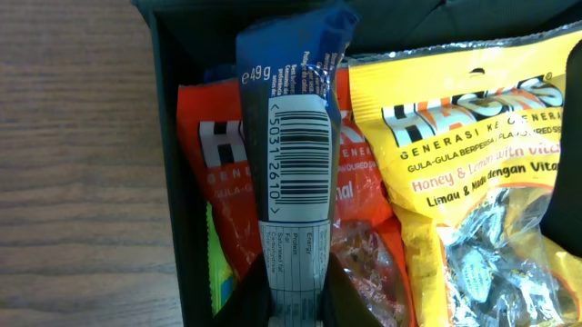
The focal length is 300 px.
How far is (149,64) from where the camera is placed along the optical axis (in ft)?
0.581

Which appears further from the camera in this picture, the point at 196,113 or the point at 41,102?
the point at 41,102

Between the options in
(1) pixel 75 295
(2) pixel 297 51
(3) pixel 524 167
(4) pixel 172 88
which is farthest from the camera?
(1) pixel 75 295

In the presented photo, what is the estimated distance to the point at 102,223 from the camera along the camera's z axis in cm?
16.5

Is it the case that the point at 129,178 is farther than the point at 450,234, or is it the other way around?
the point at 129,178

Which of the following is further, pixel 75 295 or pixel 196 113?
pixel 75 295

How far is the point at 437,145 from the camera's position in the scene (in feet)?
0.424

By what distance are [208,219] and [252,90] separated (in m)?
0.068

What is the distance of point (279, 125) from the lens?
0.066 meters

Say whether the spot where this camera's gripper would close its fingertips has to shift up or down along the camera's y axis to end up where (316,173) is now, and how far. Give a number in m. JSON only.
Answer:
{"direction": "up", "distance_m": 0.032}

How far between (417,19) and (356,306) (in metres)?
0.131

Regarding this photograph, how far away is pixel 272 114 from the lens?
0.218 ft

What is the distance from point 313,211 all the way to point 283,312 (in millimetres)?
26

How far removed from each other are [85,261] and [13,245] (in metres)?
0.037

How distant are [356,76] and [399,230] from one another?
76mm

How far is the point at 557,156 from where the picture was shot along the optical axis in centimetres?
13.5

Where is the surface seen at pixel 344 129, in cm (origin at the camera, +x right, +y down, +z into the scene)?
(2.3, -1.6, 13.3)

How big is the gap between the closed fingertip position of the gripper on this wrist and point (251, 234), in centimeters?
2.5

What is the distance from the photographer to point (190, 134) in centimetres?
11.3

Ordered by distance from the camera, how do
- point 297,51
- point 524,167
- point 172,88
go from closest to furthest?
1. point 297,51
2. point 172,88
3. point 524,167

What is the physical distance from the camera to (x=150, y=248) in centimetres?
16.8

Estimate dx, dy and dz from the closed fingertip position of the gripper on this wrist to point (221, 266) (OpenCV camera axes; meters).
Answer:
(-0.029, 0.008, 0.026)

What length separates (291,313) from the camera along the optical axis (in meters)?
0.070

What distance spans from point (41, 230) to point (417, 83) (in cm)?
21.0

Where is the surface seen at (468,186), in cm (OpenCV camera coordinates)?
(7.8, 1.0, 13.1)

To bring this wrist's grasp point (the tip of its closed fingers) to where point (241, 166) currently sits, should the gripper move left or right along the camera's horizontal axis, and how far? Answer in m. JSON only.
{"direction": "left", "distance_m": 0.019}

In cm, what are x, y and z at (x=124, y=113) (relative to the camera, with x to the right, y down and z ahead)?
(-9.9, -3.0, 17.2)
